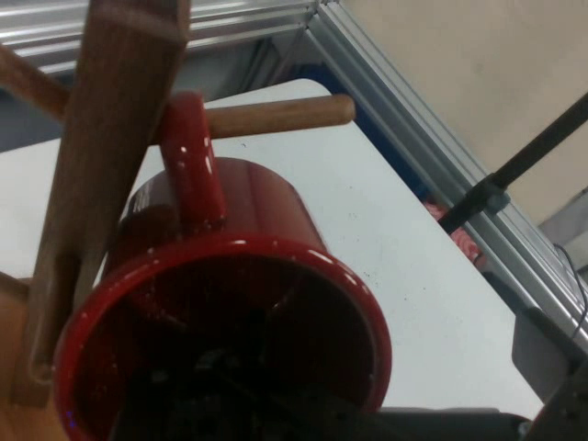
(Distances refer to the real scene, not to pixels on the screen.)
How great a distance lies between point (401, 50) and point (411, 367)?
563 millimetres

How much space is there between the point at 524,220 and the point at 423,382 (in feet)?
1.340

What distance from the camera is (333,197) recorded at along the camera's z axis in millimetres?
592

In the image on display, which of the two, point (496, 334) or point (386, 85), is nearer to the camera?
point (496, 334)

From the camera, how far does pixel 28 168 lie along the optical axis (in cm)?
44.9

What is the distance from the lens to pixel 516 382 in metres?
0.560

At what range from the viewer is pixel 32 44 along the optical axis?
21.60 inches

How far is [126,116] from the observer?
0.437ft

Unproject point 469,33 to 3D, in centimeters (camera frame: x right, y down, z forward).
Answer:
(25.5, -27.1, 81.4)

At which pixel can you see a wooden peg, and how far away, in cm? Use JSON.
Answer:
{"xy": [276, 115], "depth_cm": 15.2}

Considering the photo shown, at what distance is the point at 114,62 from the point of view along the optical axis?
4.78 inches

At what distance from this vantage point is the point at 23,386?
1.073ft

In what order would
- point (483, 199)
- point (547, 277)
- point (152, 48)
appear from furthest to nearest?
1. point (547, 277)
2. point (483, 199)
3. point (152, 48)

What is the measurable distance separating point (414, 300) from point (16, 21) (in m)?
0.474

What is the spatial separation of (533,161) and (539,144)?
0.020 metres

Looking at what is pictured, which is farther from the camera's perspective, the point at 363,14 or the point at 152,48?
the point at 363,14

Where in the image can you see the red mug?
(257, 220)

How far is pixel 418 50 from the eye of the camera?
0.877 meters

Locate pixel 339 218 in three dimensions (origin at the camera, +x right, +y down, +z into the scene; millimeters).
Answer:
(47, -2, 578)
